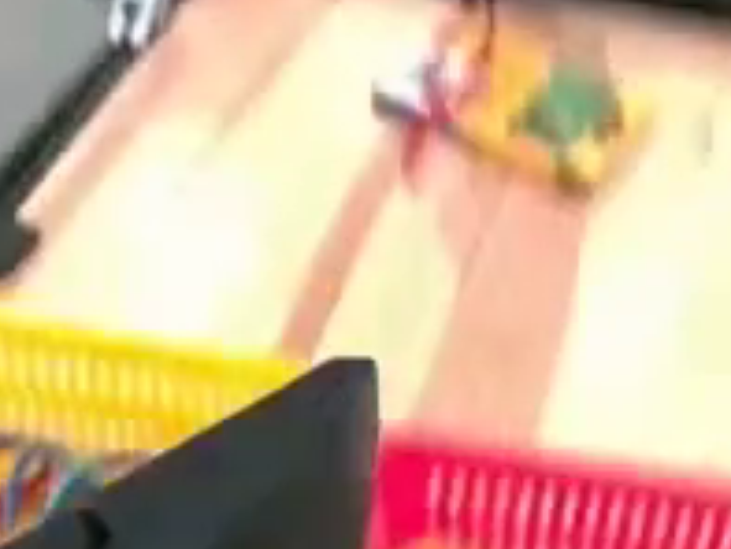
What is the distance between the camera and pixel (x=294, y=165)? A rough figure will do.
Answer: 544mm
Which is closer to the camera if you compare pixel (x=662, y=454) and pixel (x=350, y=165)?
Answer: Pixel (x=662, y=454)
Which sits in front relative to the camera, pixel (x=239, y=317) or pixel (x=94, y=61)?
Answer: Pixel (x=239, y=317)
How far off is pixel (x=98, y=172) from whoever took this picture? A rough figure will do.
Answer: 541mm
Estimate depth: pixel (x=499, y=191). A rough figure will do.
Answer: 532mm
